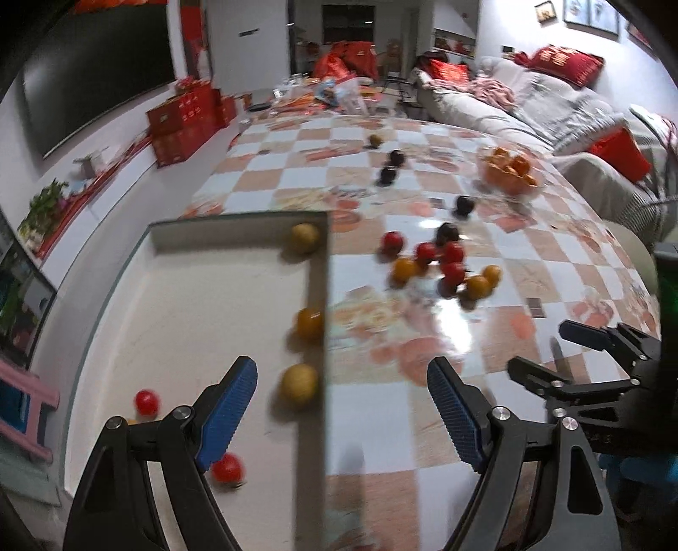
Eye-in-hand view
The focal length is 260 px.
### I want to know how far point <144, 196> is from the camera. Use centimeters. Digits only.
135.8

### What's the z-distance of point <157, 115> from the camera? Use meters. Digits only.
1.330

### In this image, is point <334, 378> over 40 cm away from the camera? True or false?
False.

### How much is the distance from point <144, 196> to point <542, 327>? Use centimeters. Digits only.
207.4

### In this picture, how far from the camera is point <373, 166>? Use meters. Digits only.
0.364

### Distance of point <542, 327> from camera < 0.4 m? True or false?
True.

